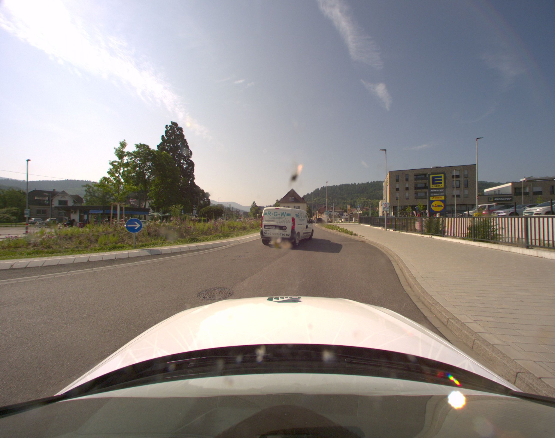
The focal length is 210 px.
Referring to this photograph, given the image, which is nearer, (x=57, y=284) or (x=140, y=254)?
(x=57, y=284)

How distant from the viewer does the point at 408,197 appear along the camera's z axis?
70.4 meters

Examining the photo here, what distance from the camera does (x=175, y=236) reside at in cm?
1169

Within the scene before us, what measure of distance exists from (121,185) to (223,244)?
36.0 ft

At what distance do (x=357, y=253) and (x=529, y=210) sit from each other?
19.2m

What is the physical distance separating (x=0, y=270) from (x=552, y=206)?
30849 mm

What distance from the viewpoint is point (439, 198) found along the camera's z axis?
118 ft

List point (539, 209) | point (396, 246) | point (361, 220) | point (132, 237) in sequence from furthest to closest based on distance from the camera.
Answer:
point (361, 220), point (539, 209), point (132, 237), point (396, 246)

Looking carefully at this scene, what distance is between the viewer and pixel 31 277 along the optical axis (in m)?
5.39

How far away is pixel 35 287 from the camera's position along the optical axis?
4.57 meters

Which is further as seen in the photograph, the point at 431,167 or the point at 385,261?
the point at 431,167

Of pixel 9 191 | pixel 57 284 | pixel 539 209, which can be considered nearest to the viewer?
pixel 57 284

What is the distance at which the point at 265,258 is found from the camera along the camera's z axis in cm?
737

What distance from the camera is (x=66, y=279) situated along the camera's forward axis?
5129 mm

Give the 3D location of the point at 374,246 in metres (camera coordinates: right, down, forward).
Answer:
(4.58, 1.40, 10.25)

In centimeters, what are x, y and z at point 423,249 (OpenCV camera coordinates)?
(576, 127, 844)

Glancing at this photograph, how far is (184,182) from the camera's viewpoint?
4887 cm

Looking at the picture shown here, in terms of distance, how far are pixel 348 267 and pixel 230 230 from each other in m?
11.2

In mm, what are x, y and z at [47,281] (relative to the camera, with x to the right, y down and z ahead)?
(-5685, 1522, 5042)

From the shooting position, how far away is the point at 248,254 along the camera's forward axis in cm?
809

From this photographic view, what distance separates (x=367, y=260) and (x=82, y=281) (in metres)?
7.96

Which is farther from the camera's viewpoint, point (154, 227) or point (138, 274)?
point (154, 227)

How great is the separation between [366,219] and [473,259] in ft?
80.1
